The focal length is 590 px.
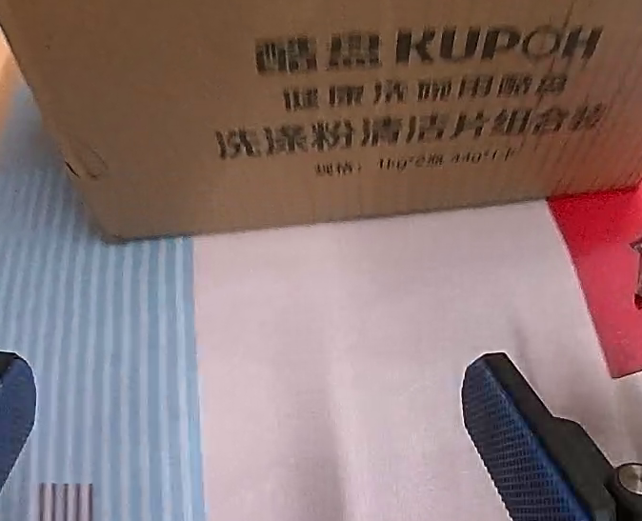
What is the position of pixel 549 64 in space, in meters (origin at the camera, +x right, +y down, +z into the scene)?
(0.071, -0.057, 0.161)

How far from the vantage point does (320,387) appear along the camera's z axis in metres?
0.195

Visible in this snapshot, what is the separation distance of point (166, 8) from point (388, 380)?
0.136m

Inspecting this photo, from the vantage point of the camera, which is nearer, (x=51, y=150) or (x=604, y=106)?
(x=604, y=106)

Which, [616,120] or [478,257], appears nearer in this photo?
[616,120]

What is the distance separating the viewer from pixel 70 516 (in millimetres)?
168

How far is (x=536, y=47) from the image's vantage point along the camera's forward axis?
0.507 ft

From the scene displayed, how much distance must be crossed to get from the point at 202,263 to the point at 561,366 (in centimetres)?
13.8

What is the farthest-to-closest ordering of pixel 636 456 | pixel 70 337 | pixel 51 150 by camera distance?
pixel 51 150 → pixel 70 337 → pixel 636 456

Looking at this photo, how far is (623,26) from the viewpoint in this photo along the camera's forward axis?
149mm

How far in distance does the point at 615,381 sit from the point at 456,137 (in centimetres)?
10.6

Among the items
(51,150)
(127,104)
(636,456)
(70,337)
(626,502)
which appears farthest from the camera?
(51,150)

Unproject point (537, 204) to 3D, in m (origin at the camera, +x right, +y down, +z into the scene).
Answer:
(0.091, -0.022, 0.232)

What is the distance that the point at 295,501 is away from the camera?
174 millimetres

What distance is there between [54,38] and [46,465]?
0.139 metres

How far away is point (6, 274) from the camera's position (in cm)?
21.6

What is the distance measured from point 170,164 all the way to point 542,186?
0.143 meters

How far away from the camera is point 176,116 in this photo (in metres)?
0.163

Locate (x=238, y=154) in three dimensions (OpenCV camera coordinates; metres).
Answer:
(-0.026, -0.033, 0.183)

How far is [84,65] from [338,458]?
0.463ft

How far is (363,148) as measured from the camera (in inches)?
7.37

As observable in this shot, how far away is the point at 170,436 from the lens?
18.5 cm

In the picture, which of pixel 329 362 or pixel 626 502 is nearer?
pixel 626 502
